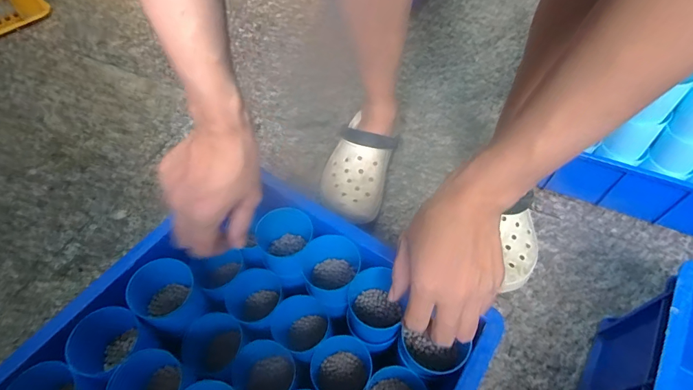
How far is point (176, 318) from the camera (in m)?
0.380
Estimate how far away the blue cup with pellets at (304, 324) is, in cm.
44.1
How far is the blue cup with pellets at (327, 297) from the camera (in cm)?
43.5
